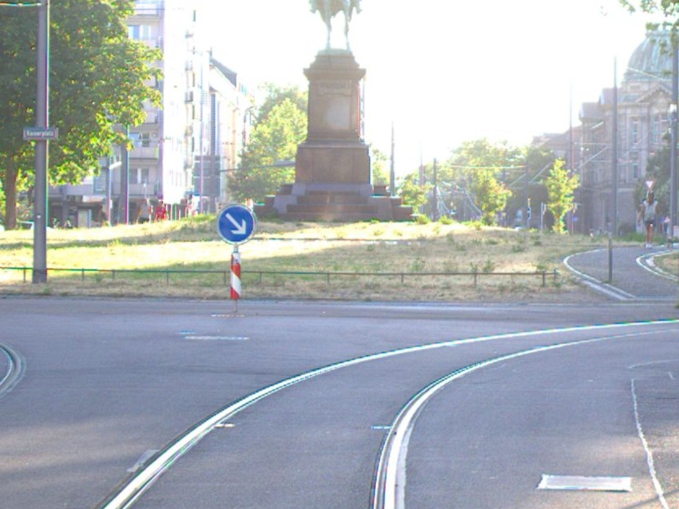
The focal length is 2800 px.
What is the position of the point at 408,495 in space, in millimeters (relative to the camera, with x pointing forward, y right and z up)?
(16190, 399, -1385)

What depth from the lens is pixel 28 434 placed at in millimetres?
20064

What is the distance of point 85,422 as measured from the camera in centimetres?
2068

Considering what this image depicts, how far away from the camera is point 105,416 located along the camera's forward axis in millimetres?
21592

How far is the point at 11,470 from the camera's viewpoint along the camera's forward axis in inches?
672

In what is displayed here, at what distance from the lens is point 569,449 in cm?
1940

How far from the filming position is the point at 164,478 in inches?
671

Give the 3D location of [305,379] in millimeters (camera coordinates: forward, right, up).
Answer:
(27242, -332, -1208)

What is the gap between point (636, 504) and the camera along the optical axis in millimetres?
15639

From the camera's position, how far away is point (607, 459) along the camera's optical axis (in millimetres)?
18698

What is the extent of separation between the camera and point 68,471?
17121 mm

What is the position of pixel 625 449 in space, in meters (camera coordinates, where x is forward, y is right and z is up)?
(19.49, 1.99, -1.35)
